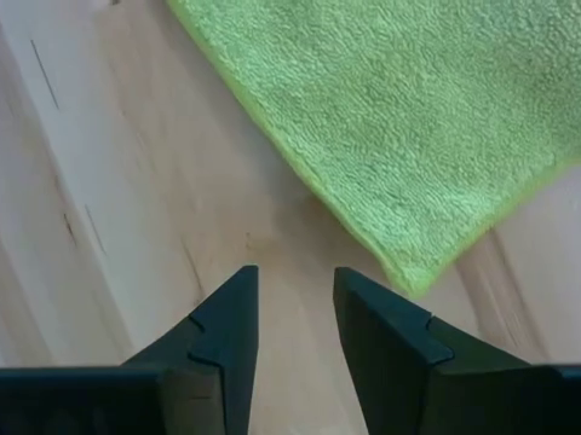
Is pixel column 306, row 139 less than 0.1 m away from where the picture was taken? No.
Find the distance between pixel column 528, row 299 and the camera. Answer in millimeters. Depth: 194 mm.
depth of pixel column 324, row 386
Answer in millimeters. 197 mm.
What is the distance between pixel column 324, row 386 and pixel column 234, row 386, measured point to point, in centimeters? My estimate is 14.7 cm.
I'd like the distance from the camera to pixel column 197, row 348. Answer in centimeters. 6.1 cm from the camera.
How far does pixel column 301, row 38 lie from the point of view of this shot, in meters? Estimated at 0.186 m.
